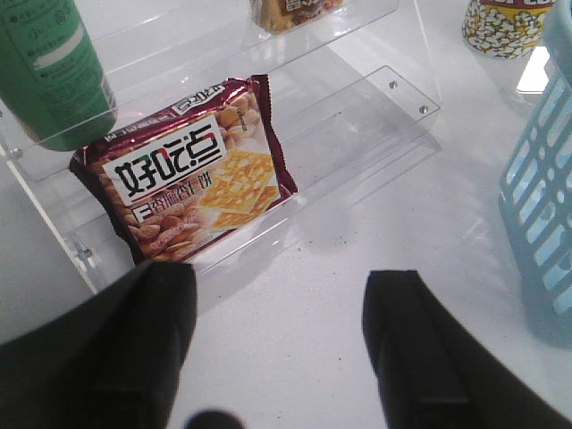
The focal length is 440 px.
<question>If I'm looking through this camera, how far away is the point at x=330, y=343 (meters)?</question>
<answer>about 0.34 m</answer>
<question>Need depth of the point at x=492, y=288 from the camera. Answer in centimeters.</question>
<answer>about 36 cm</answer>
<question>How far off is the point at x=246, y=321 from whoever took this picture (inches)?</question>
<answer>about 14 in</answer>
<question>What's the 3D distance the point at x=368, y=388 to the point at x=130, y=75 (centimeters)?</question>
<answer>about 41 cm</answer>
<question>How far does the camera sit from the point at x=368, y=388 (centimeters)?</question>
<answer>about 32 cm</answer>
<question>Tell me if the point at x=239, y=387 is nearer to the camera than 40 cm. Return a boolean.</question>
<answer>true</answer>
